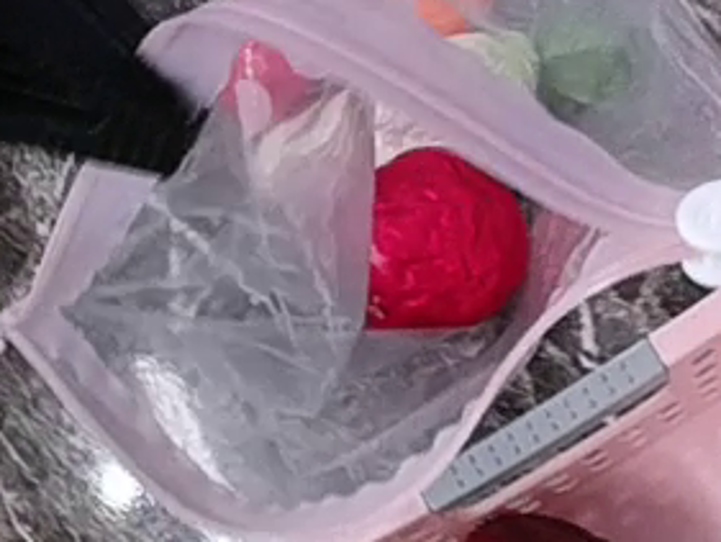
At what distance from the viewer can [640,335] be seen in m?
0.33

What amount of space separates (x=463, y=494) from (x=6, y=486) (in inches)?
10.79

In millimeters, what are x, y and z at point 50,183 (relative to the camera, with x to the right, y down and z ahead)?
(-175, -50, 475)

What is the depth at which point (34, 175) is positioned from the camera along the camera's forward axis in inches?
19.02

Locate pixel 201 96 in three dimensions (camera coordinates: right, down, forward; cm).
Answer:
(-2.7, -3.0, 14.9)

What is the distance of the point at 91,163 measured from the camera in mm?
157

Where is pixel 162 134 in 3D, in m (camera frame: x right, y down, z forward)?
(-0.034, -0.024, 0.148)

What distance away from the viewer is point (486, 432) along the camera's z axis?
338mm

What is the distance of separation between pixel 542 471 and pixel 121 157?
176mm

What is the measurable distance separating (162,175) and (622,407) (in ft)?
0.52

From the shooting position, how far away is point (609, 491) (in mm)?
309

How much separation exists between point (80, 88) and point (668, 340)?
0.576 ft

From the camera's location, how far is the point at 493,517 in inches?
11.03

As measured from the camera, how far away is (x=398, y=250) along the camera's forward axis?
11.70 inches

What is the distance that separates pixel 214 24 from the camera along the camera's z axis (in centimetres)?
13.6

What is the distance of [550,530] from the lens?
10.52 inches
